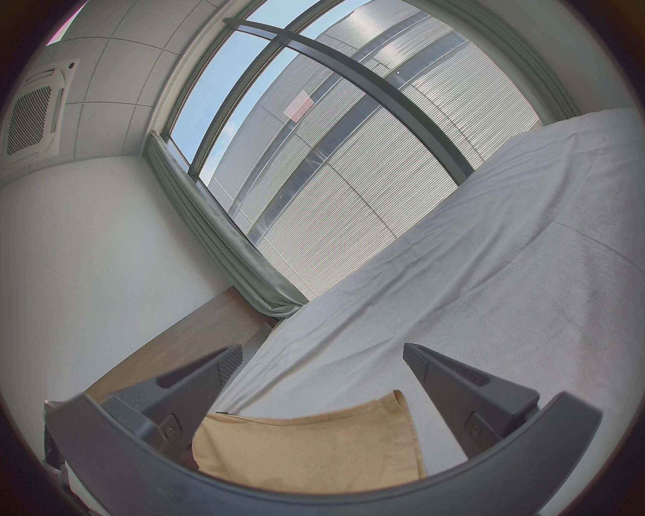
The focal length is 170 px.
depth at the point at (427,314) = 274mm
Distance (the point at (427,314), the point at (214,277)) = 1430mm
Euclidean distance the point at (356,229) to the point at (328,228) = 185mm
